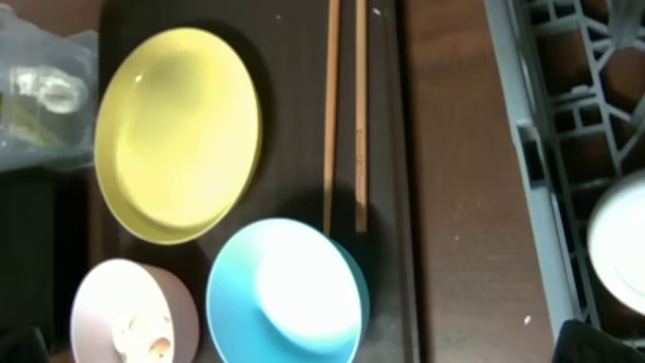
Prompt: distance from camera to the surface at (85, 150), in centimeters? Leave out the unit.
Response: 49.1

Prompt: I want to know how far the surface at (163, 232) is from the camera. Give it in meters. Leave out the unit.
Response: 0.437

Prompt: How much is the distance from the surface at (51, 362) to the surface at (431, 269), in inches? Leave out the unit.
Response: 16.0

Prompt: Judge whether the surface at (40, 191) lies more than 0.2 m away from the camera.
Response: Yes.

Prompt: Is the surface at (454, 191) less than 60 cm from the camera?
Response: Yes.

